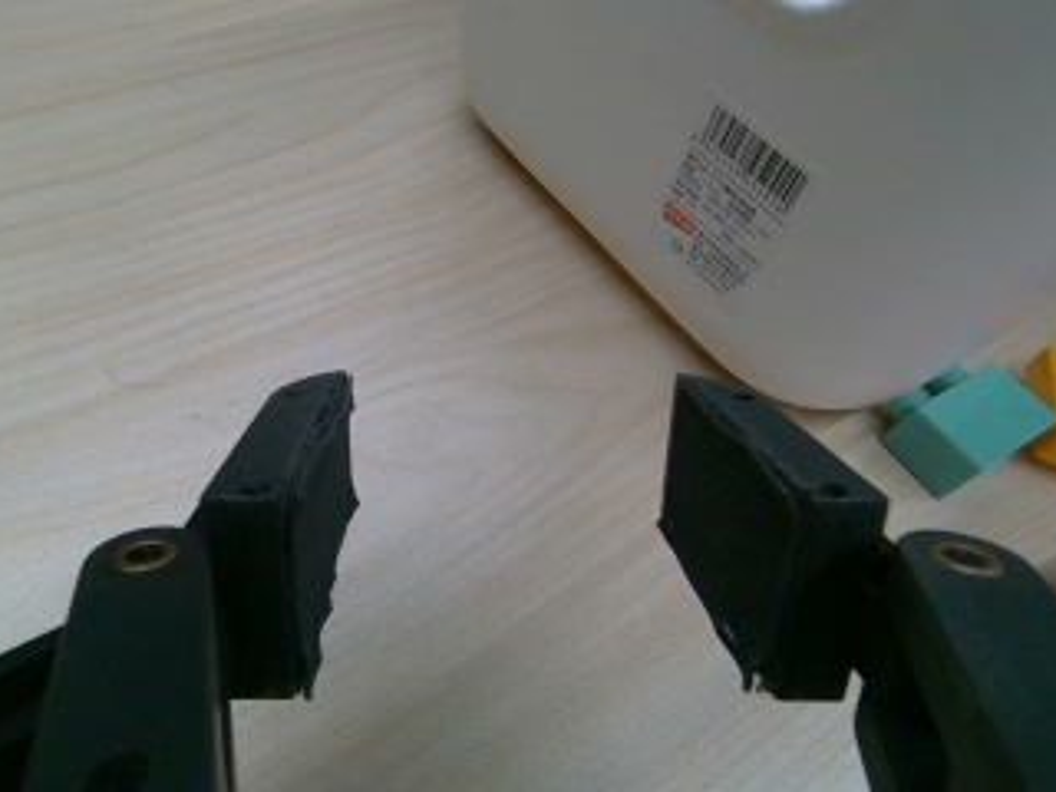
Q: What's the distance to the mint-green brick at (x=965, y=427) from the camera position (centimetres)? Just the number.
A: 16.5
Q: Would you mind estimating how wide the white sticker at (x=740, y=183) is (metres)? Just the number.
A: 0.025
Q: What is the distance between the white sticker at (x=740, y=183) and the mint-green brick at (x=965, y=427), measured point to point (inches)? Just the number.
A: 3.2
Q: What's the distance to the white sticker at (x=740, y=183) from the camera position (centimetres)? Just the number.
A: 14.4
